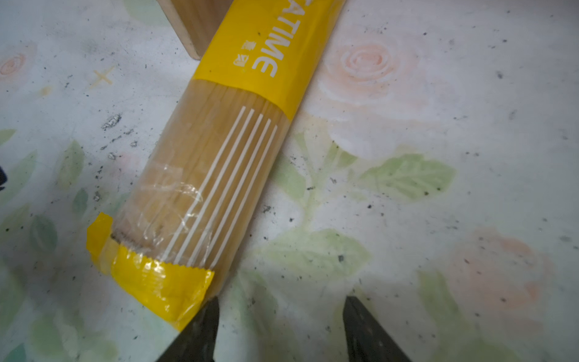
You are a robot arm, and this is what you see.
Is point x=337, y=107 nearer to the camera than point x=452, y=344, or the other way round? Answer: Point x=452, y=344
i need the depth for point x=159, y=182
A rough figure will do. Answer: 11 centimetres
how far point x=518, y=247 from point x=159, y=182
A rough figure will do. Answer: 19 centimetres
Based on this photo, what's the distance between point x=258, y=205 and point x=452, y=344? A rough figure will do. Answer: 12 centimetres
How far is point x=213, y=123 away from point x=337, y=107? A rough figure will do. Answer: 9 centimetres
7.7 centimetres: is point x=258, y=205 farther than that from the camera? Answer: Yes
